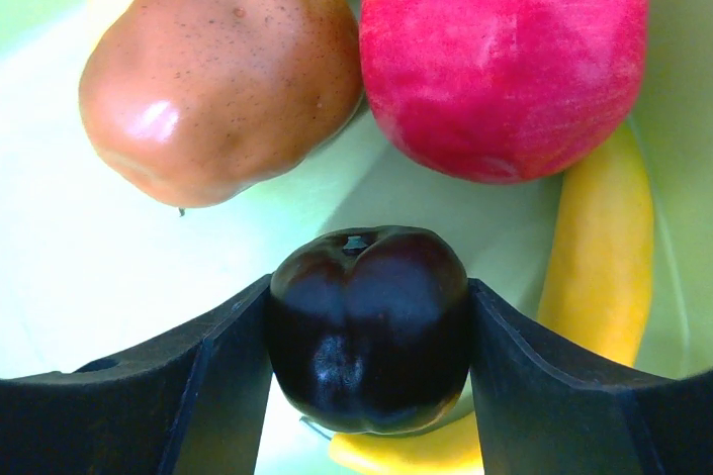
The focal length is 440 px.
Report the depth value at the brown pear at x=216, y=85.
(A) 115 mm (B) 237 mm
(A) 115 mm

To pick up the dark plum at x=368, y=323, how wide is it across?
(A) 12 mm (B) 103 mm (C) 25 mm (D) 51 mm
(D) 51 mm

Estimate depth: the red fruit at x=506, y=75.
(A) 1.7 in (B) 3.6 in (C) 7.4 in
(B) 3.6 in

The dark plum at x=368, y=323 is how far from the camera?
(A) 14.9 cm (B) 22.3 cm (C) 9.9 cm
(C) 9.9 cm

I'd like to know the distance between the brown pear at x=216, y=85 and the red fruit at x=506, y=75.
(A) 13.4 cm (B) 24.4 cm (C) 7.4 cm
(C) 7.4 cm

